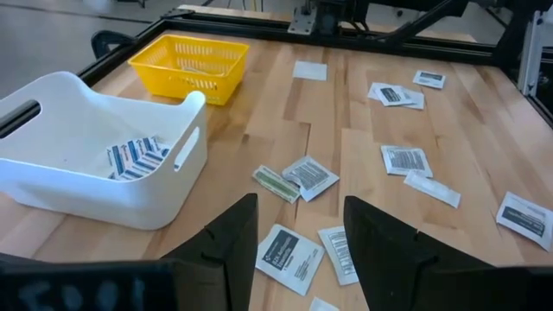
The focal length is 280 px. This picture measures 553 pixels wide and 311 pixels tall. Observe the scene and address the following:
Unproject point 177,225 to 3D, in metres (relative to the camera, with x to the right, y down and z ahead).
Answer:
(-0.100, 0.066, 0.276)

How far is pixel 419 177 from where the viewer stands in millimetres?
335

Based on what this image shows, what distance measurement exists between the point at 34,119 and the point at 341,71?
0.46m

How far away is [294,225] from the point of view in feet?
0.92

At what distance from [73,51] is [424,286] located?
10.153 feet

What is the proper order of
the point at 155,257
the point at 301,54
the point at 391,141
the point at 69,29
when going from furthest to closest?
the point at 69,29, the point at 301,54, the point at 391,141, the point at 155,257

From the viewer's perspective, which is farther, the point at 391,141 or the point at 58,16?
the point at 58,16

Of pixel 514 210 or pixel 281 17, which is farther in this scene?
pixel 281 17

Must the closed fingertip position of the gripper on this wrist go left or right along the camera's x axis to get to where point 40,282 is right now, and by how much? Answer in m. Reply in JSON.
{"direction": "left", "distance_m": 0.041}

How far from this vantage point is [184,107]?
0.32 m

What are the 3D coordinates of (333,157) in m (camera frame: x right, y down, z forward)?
(0.068, 0.000, 0.355)

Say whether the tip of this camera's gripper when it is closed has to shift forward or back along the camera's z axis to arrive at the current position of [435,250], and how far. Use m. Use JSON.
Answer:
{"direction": "back", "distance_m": 0.045}

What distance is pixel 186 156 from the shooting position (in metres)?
0.29

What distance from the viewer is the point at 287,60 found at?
544 millimetres

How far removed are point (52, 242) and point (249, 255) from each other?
26.8cm

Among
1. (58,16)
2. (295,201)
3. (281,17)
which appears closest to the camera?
(295,201)

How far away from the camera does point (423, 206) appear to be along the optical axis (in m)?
0.30

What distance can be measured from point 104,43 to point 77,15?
3309mm

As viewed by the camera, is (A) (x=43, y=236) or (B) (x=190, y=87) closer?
(A) (x=43, y=236)

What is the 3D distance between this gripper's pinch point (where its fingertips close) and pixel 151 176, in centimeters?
15.3

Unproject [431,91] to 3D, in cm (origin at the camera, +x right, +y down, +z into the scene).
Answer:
(26.7, -11.7, 48.6)

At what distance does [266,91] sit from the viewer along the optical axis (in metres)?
0.46

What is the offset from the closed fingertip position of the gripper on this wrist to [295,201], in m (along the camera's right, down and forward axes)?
(0.008, 0.028, 0.193)

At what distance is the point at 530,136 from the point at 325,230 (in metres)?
0.36

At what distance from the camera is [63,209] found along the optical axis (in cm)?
26.9

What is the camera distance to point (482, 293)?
1.72 inches

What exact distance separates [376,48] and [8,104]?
594 millimetres
